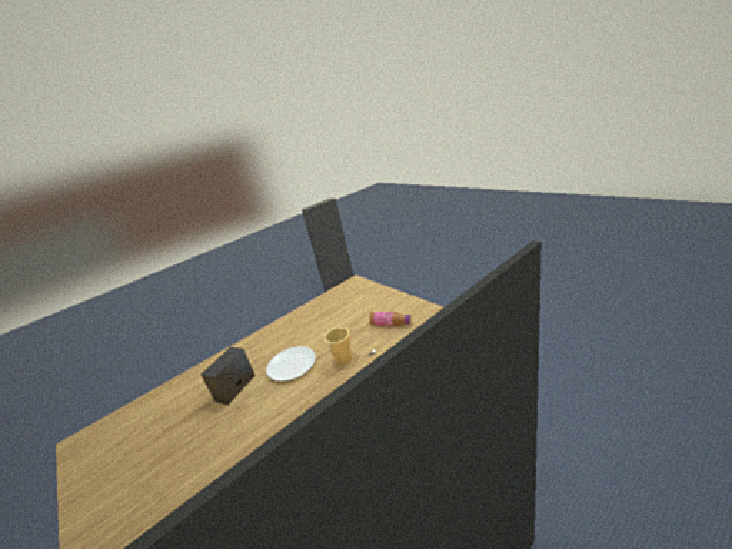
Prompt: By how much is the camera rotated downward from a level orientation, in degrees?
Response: 26

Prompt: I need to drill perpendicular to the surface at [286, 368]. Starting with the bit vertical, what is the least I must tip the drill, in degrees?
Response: 0

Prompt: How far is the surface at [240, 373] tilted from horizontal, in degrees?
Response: 89

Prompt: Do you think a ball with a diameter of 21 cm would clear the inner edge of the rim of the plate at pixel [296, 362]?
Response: no

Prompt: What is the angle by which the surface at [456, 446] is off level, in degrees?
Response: 90

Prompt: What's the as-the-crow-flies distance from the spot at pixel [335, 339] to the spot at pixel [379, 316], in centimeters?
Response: 16

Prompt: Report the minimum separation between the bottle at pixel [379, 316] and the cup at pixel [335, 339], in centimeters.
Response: 12

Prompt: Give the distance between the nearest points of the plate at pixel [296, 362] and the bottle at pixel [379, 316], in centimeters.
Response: 19

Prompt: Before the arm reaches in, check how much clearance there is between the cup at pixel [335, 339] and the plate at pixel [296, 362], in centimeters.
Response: 5

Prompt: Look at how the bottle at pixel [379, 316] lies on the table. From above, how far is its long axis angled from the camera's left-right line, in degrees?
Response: 19

